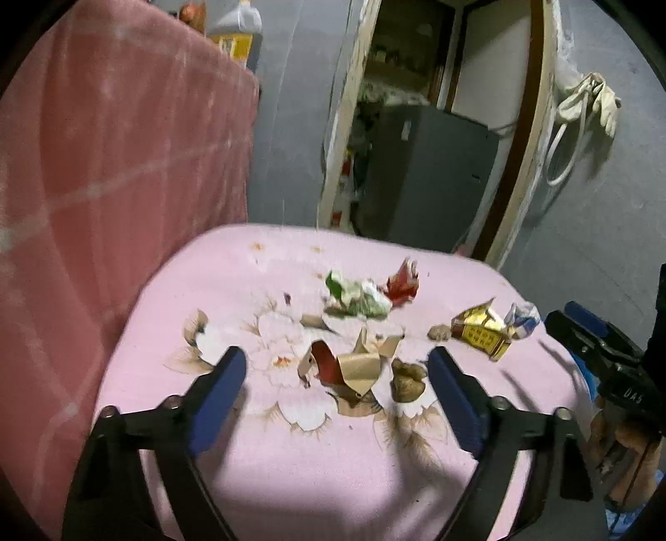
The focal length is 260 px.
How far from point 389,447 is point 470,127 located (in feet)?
4.206

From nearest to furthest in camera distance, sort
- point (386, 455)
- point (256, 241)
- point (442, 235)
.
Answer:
point (386, 455)
point (256, 241)
point (442, 235)

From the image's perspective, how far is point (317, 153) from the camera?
62.1 cm

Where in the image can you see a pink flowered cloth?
(291, 479)

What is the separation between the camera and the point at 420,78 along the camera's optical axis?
143.7 centimetres

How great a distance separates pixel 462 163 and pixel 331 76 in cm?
80.3

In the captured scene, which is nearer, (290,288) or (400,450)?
(400,450)

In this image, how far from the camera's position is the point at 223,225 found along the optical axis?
1.431ft

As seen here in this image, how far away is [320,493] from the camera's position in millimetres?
90

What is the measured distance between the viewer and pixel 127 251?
161 mm

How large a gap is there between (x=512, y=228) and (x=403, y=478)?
1.006 meters

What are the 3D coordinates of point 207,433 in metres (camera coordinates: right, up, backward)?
(-0.041, -0.049, -0.063)

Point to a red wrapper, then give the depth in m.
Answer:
[402, 283], 0.232 m

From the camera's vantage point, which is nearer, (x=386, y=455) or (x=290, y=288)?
(x=386, y=455)

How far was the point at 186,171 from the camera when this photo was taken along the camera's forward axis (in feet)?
0.791

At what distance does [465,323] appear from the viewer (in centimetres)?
20.1

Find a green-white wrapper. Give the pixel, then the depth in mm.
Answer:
(358, 296), 200 mm

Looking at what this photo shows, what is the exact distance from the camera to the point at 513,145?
733 millimetres

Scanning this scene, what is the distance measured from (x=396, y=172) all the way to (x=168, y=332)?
1.160m

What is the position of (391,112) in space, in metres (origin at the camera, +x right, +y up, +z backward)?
(0.300, 0.887, -1.117)
